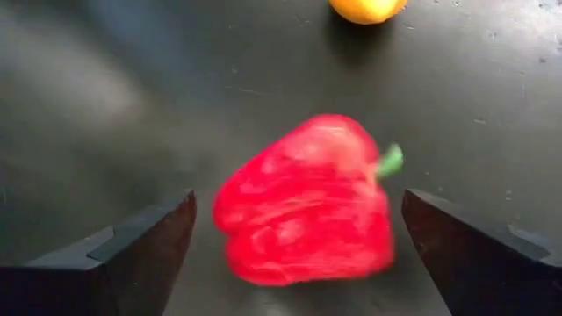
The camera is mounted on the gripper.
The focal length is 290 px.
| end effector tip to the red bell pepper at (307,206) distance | 0.2 centimetres |
